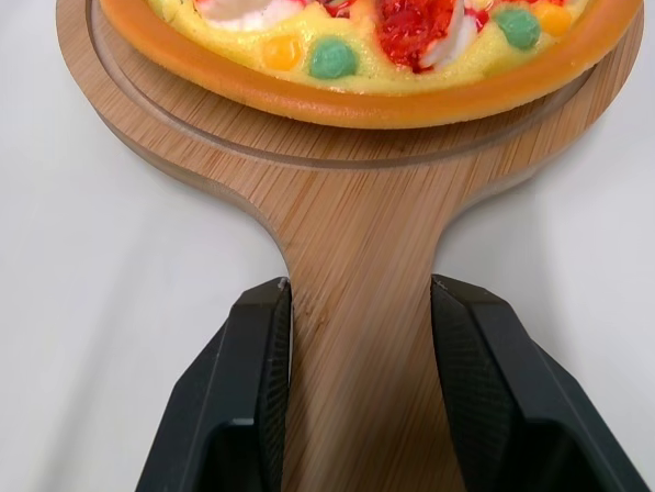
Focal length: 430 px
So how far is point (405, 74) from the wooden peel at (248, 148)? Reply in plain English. My estimate is 1.7 inches.
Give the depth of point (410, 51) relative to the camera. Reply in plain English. That's 3.9 inches.
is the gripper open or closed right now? It's open, with the two jaws apart on either side of the wooden handle.
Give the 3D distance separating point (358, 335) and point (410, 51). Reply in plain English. My estimate is 2.6 inches.
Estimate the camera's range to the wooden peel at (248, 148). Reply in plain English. 4.3 inches, roughly.
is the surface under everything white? Yes, it's white.
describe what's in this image Two black gripper jaws sit on either side of the handle of a round wooden board holding what looks like a toy pizza, on a white surface.
